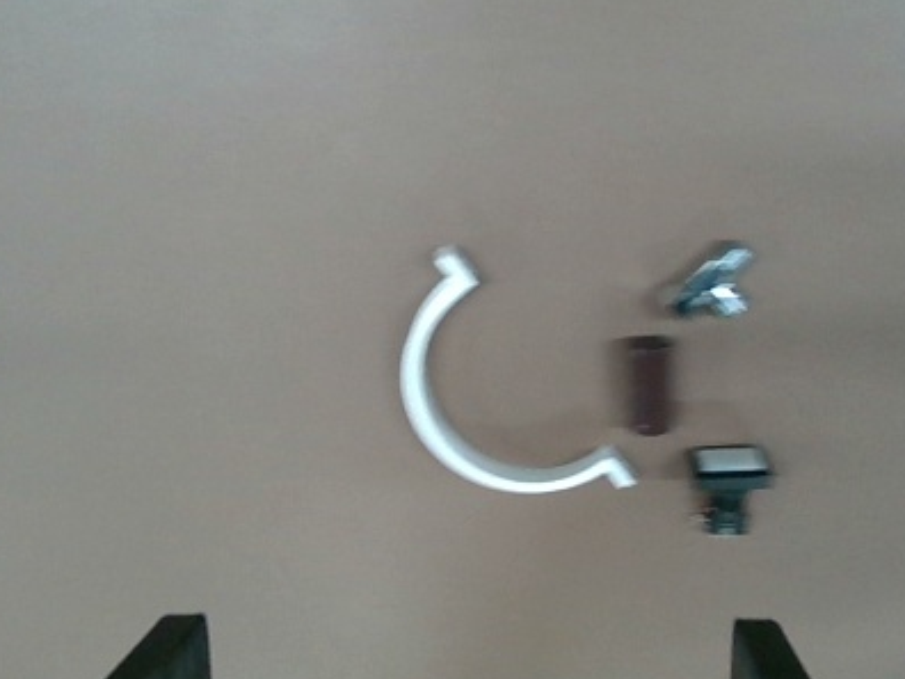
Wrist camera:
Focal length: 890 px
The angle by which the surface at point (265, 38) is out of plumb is 90°.
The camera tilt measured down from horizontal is 72°.
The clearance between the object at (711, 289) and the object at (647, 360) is 1.6 centimetres.
